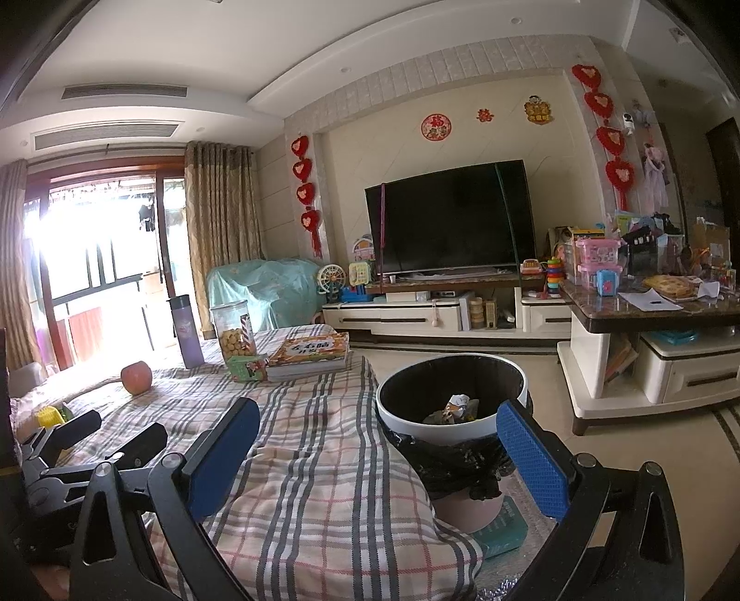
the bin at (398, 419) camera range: 30 cm.
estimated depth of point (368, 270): 226 cm.
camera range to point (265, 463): 28 cm.
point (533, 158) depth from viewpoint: 156 cm.
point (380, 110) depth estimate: 202 cm.
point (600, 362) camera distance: 75 cm.
